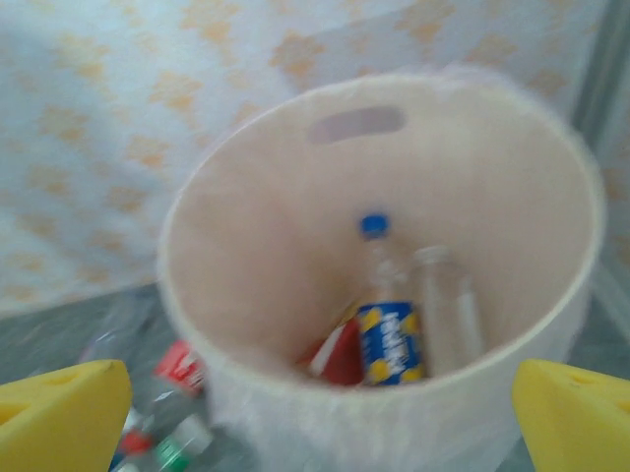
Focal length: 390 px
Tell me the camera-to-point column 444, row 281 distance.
40.6 centimetres
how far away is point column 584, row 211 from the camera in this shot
20.5 centimetres
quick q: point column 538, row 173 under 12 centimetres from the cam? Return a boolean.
false
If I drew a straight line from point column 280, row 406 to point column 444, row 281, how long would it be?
28.1 centimetres
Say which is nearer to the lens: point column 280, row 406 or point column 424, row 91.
point column 280, row 406
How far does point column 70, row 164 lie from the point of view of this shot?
48.8 centimetres
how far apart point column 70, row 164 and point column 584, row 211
54.6 centimetres
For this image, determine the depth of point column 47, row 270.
62.6 centimetres
